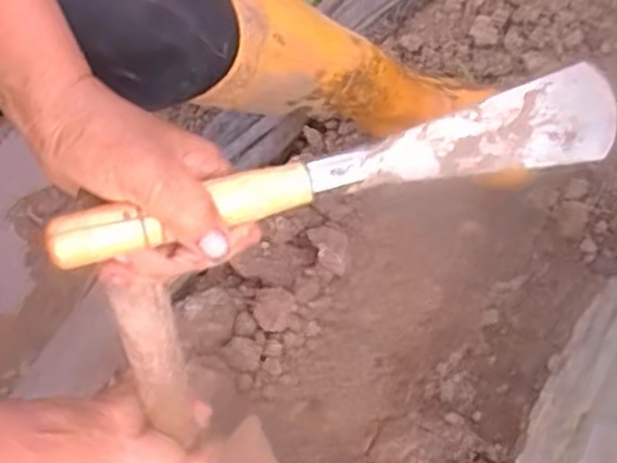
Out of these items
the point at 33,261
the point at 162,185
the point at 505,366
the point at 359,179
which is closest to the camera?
the point at 162,185

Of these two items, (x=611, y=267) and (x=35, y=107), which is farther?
(x=611, y=267)

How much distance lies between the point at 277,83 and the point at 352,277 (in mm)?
254

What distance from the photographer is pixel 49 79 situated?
0.320 m

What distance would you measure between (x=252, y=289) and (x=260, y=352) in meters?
0.071

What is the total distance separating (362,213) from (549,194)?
189 millimetres

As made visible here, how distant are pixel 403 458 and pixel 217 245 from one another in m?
0.414

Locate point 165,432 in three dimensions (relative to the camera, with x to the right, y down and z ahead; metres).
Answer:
(-0.092, 0.129, 0.462)

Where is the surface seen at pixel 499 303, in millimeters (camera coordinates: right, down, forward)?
(190, 72, 720)

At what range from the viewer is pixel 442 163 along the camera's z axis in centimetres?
37.7

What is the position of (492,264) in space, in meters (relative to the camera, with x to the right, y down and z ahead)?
(0.185, 0.033, 0.730)

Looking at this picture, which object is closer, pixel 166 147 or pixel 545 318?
pixel 166 147

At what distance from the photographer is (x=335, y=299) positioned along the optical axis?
0.753 m

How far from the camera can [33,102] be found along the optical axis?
12.73 inches

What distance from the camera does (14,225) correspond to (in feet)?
3.723

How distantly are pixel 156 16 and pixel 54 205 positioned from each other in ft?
2.543

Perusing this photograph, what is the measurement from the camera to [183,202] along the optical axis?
304 mm

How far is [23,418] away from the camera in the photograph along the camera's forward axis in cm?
40.9

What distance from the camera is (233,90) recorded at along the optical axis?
0.562 meters

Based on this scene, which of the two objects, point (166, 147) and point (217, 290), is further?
point (217, 290)

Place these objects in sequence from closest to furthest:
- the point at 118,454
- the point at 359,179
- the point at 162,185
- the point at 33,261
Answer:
the point at 162,185 < the point at 359,179 < the point at 118,454 < the point at 33,261

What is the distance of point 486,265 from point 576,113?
0.353m

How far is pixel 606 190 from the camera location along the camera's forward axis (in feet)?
2.324
